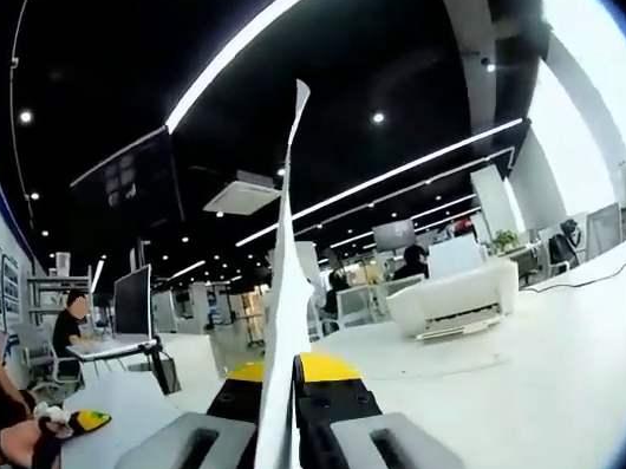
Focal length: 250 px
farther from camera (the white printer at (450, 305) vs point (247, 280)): point (247, 280)
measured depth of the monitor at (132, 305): 2.1 feet
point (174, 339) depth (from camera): 5.7 feet
